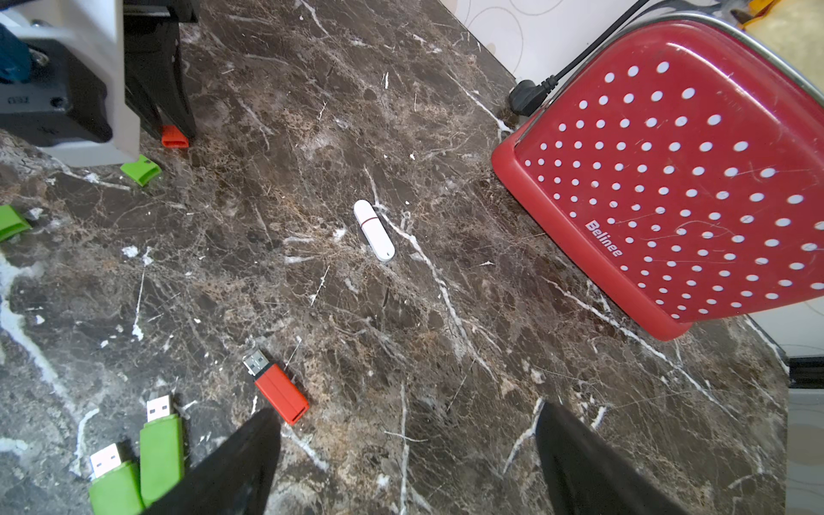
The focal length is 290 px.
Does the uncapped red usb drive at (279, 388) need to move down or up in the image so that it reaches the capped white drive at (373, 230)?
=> up
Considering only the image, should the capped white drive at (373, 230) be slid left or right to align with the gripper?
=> right
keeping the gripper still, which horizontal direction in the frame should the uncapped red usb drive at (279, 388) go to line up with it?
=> right
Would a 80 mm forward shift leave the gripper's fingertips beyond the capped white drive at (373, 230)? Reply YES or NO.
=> NO
